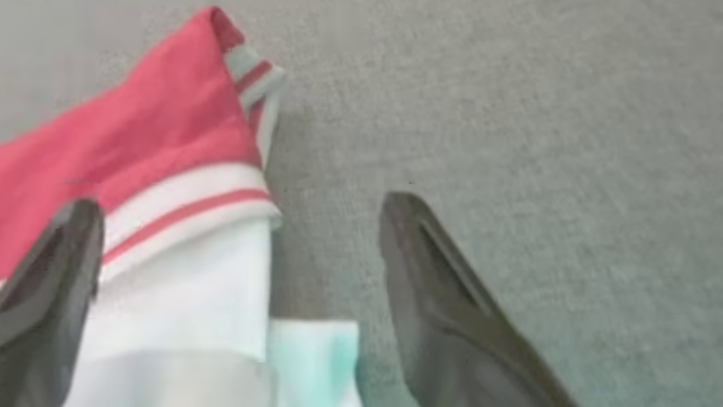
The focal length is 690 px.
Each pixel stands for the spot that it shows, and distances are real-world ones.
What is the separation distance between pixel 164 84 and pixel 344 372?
86mm

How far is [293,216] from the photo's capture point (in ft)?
0.57

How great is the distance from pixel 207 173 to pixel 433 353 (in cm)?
8.7

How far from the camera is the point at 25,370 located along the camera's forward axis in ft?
0.24

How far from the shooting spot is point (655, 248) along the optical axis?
0.16 m

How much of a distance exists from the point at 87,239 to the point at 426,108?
0.393ft

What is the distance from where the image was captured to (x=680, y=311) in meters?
0.15

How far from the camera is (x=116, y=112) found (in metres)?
0.17

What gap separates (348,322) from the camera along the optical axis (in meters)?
0.14

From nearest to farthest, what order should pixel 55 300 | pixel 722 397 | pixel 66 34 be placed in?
1. pixel 55 300
2. pixel 722 397
3. pixel 66 34

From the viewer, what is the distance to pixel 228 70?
0.18 meters

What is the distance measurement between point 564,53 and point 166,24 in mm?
135

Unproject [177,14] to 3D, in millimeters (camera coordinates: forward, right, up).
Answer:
(248, -68, 71)

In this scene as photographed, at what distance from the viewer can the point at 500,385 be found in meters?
0.08

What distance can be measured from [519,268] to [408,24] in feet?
0.32

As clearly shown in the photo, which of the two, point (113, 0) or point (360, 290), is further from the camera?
point (113, 0)

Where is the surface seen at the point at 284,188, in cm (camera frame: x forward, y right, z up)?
(18.1, -2.0, 0.4)

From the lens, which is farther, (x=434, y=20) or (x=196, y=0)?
(x=196, y=0)

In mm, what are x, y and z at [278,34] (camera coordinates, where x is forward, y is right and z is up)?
(229, -28, 57)

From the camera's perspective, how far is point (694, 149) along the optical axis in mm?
177

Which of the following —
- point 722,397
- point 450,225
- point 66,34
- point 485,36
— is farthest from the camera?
point 66,34

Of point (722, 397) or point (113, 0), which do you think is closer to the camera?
point (722, 397)
